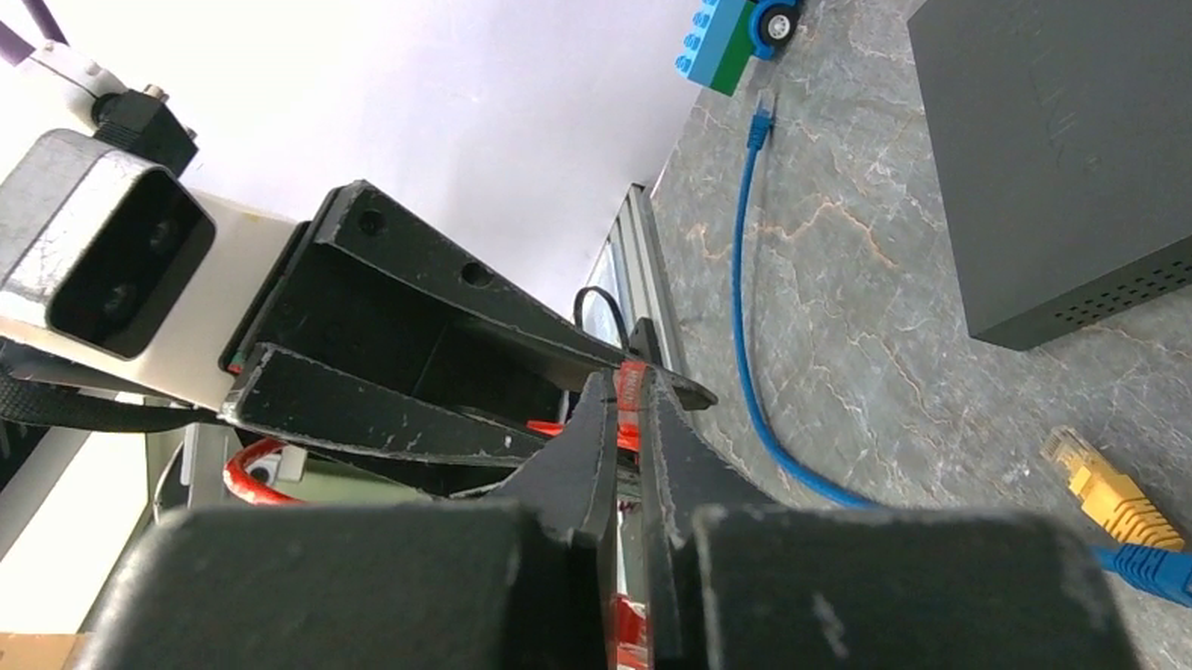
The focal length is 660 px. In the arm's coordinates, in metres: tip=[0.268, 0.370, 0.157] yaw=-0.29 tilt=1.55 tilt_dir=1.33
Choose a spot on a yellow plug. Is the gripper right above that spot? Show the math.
Yellow plug: pixel (1120, 510)
Spot straight below the gripper: (1072, 487)
Error right in the picture ~ 0.017 m
Error up in the picture ~ -0.014 m
Picture right, in the arm's axes = (cos(yaw), sin(yaw)) = (cos(-0.29), sin(-0.29)) = (0.958, -0.286)
Picture up, in the arm's axes = (-sin(yaw), cos(yaw)) = (0.286, 0.958)
Move = error right * picture right + error up * picture up = 0.017 * (0.958, -0.286) + (-0.014) * (0.286, 0.958) = (0.012, -0.018) m
New position = tip + move = (0.268, 0.370) + (0.012, -0.018) = (0.280, 0.352) m
Distance to move = sqrt(0.012**2 + (-0.018)**2) = 0.022 m
Lined up (within 0.02 m)? 0.022 >= 0.02, so no
